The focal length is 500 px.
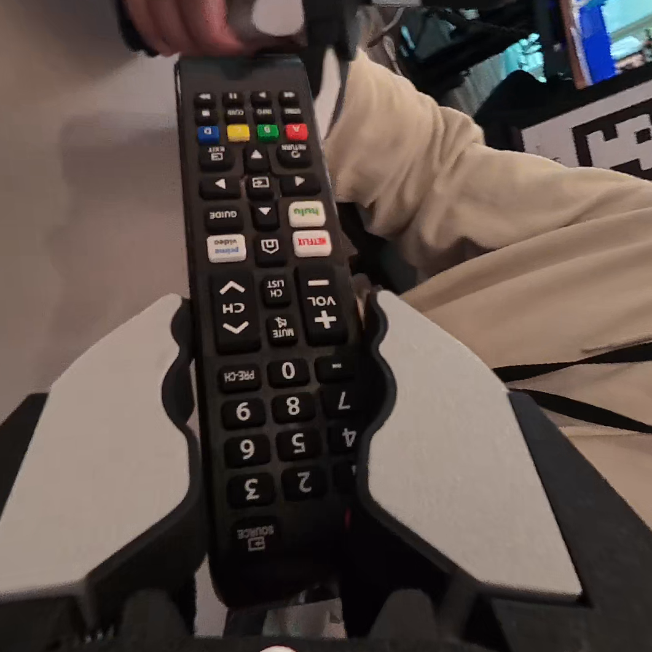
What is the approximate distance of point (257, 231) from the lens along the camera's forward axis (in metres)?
0.138

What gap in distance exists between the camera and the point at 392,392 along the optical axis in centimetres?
9.3

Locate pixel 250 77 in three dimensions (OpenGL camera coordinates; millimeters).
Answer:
(-26, 81, -162)

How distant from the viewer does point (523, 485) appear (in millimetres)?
76

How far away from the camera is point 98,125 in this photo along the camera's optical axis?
34.1cm

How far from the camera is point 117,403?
8.6 centimetres

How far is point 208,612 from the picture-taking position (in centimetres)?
33.5

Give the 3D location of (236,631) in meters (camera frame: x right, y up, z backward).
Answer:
(-0.067, -0.221, -0.348)

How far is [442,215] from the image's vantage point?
0.571 metres

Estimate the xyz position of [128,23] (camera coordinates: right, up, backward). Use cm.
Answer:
(-10.8, 16.2, -26.0)

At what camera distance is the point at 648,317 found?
0.465 metres

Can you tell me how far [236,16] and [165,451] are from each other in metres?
0.234

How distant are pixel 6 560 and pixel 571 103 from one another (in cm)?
91.8

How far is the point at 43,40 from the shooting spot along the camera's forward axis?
12.50 inches
